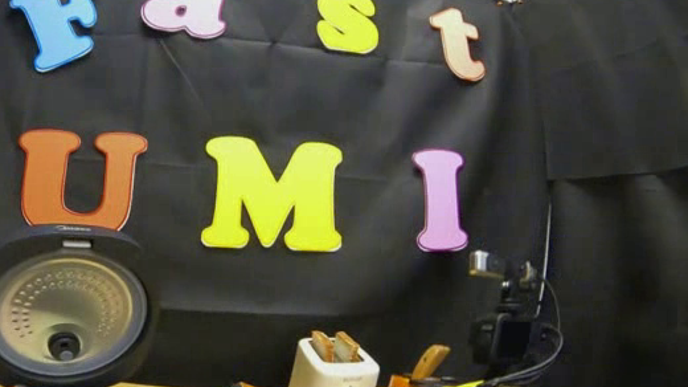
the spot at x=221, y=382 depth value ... 83 centimetres
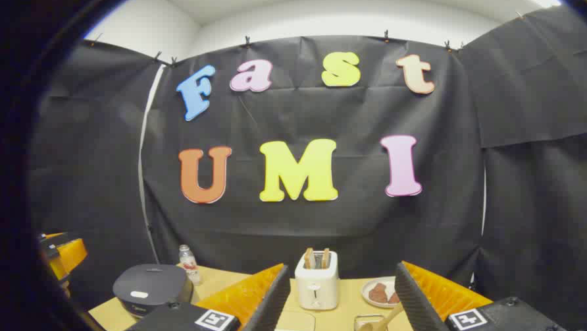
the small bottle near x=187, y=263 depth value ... 68 centimetres
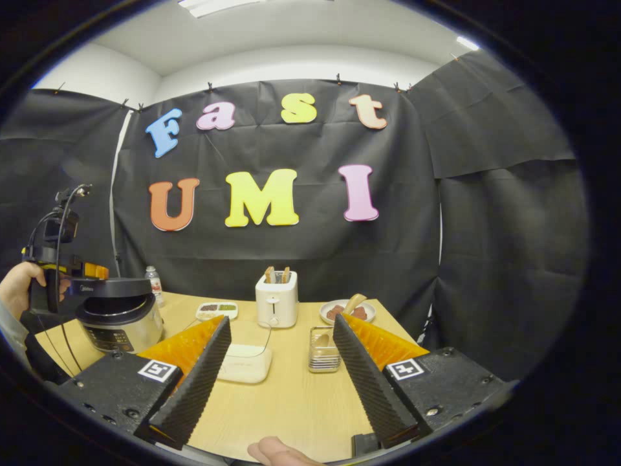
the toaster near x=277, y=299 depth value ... 60 centimetres
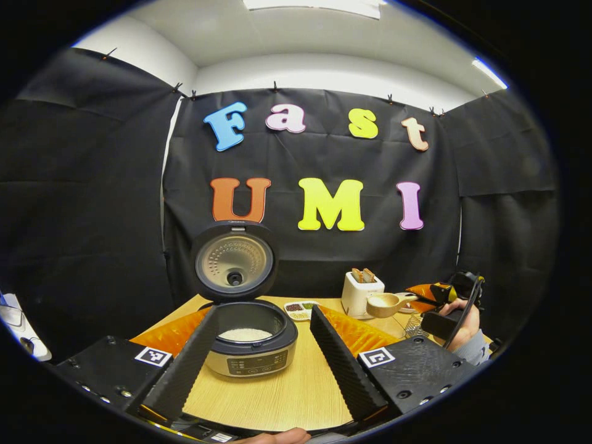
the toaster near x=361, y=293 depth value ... 59 centimetres
